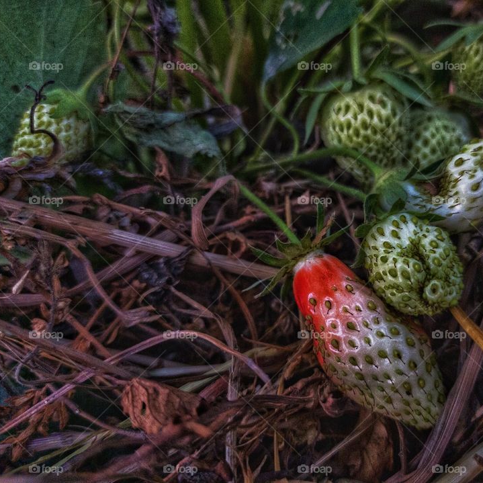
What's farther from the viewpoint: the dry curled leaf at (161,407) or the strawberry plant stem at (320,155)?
The strawberry plant stem
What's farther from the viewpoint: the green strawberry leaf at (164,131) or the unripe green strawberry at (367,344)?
The green strawberry leaf
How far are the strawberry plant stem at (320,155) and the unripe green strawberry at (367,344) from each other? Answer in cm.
About 4.8 cm
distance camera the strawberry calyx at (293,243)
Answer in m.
About 0.161 m
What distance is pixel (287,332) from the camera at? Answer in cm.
About 17.0 cm
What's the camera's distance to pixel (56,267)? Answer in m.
About 0.166 m
